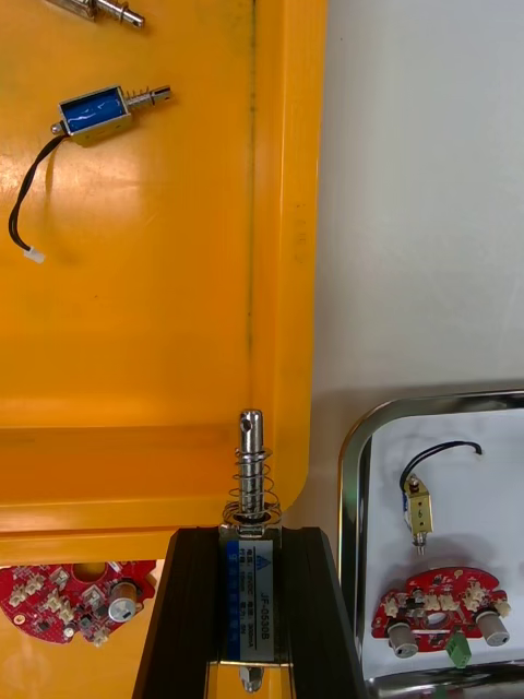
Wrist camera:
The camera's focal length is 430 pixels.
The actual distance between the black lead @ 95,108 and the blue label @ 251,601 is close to 8.1 inches.
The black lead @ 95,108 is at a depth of 7.7 inches.
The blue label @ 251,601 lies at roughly 3.6 inches from the camera.
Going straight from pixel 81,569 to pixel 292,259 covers 9.2 inches.
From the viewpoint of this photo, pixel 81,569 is 10.4 inches away.
